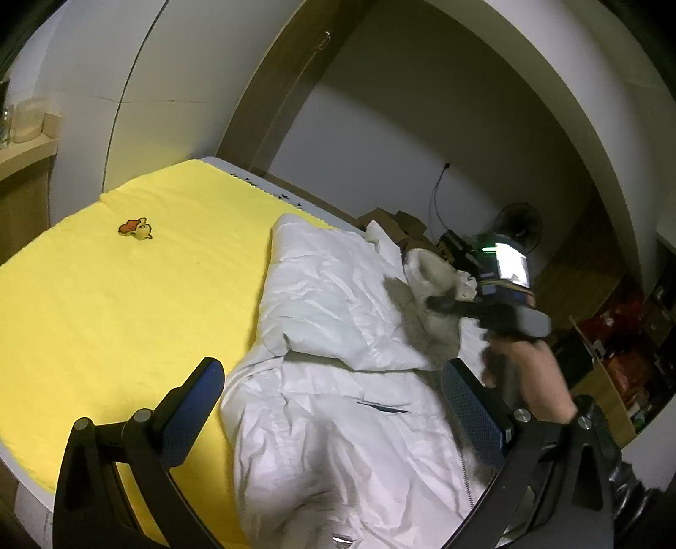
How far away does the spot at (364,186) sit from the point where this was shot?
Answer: That's 174.4 centimeters.
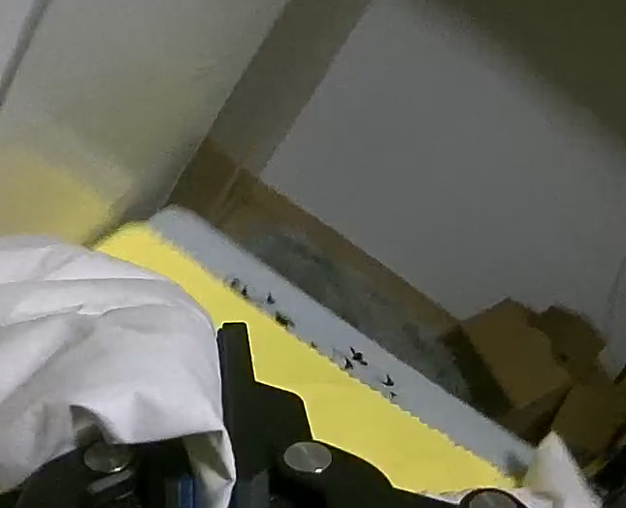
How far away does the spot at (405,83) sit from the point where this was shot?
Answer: That's 162.7 centimeters.
